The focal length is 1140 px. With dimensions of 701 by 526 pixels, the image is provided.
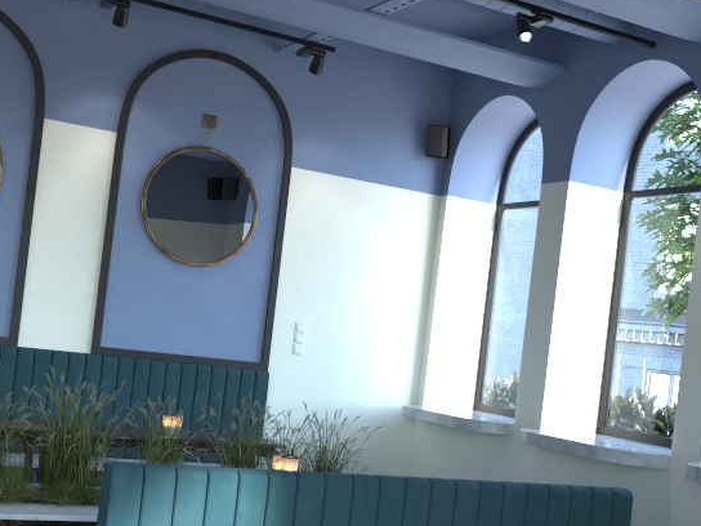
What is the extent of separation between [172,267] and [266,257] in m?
0.71

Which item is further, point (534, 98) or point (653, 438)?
point (534, 98)

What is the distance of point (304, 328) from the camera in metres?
8.67

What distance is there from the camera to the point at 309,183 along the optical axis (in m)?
8.71

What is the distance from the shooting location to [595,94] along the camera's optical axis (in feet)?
24.6

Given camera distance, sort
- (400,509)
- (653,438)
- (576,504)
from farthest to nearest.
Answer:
(653,438), (576,504), (400,509)

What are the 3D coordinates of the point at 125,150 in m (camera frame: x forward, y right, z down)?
(8.12, -1.54, -0.77)

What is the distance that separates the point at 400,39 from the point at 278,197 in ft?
5.64

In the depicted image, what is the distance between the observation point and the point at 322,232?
875 centimetres

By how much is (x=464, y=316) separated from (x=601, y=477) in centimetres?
252

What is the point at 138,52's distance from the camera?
8.17m

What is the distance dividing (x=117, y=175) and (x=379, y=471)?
9.85ft

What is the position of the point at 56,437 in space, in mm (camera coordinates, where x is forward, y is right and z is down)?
(6021, -1524, 910)

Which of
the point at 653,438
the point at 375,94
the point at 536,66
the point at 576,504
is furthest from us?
the point at 375,94

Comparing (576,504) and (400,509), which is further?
(576,504)

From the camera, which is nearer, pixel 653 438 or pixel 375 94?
pixel 653 438

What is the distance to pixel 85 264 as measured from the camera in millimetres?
7988

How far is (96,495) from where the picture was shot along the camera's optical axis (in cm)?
574

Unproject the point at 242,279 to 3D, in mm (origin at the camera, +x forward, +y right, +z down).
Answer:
(8471, -784, 122)

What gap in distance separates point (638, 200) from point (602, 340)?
991 mm

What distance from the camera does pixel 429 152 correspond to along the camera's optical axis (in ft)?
29.7

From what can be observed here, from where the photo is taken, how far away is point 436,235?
9175 millimetres

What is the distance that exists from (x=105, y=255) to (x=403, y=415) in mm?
2481
